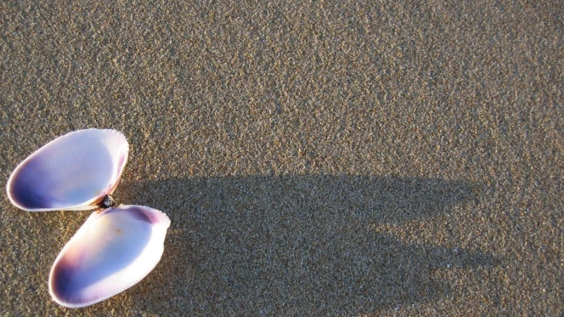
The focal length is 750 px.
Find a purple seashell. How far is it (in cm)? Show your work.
Location: (105, 229)
Edges: (59, 138), (119, 292)
Apparent size = √((119 - 59)² + (292 - 138)²) = 165 px
Real size ≈ 3.8 cm
Distance from the camera = focal length · real size / apparent size = 750 · 3.8 / 165 = 17.3 cm
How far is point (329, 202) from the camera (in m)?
0.185
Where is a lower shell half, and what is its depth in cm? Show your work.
Location: (108, 255)
Edges: (53, 297), (164, 213)
Apparent size = √((164 - 53)² + (297 - 213)²) = 139 px
Real size ≈ 3.2 cm
Distance from the camera = focal length · real size / apparent size = 750 · 3.2 / 139 = 17.3 cm
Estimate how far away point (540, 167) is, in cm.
19.4
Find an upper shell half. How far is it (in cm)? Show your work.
Location: (70, 172)
Edges: (9, 198), (128, 146)
Apparent size = √((128 - 9)² + (198 - 146)²) = 130 px
Real size ≈ 3.0 cm
Distance from the camera = focal length · real size / apparent size = 750 · 3.0 / 130 = 17.3 cm
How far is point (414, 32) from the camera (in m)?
0.206
